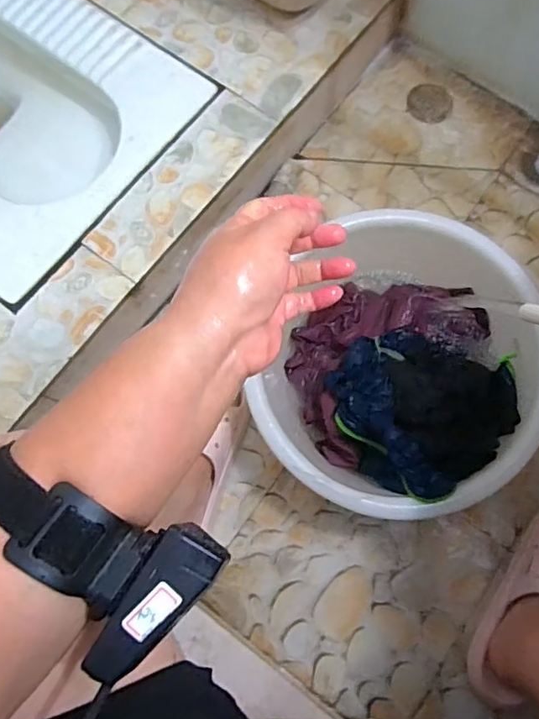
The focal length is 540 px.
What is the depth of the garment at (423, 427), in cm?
63.7
